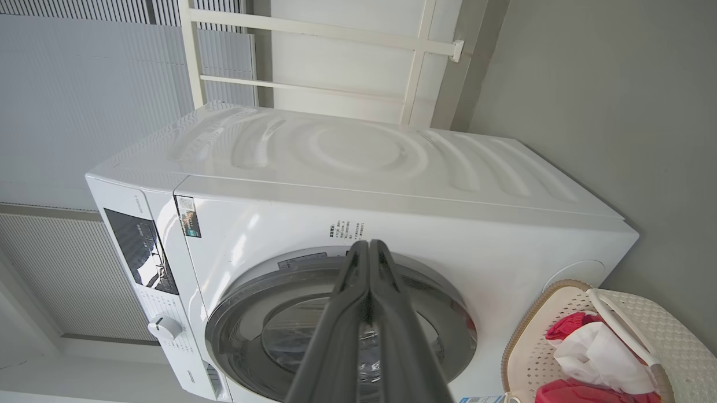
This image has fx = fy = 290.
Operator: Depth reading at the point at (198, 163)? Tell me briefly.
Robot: Around 44.7 cm.
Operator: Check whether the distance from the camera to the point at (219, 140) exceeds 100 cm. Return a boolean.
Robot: false
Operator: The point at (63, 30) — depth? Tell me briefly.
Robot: 98.9 cm from the camera.
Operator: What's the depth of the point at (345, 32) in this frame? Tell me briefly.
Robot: 102.4 cm or so.
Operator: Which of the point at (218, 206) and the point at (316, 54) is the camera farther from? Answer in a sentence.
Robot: That would be the point at (316, 54).
